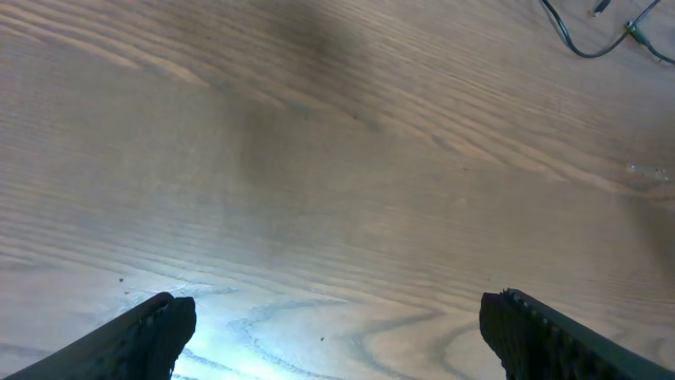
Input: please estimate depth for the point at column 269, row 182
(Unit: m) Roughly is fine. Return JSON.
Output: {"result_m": 0.33}
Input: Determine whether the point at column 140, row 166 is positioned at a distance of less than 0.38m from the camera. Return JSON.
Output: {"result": true}
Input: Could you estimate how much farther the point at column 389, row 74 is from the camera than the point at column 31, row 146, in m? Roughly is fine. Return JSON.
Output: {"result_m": 0.10}
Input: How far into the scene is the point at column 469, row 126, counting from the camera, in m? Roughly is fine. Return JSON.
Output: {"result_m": 0.40}
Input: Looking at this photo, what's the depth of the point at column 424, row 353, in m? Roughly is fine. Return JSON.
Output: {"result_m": 0.36}
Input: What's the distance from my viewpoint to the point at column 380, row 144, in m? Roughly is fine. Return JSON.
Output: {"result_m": 0.37}
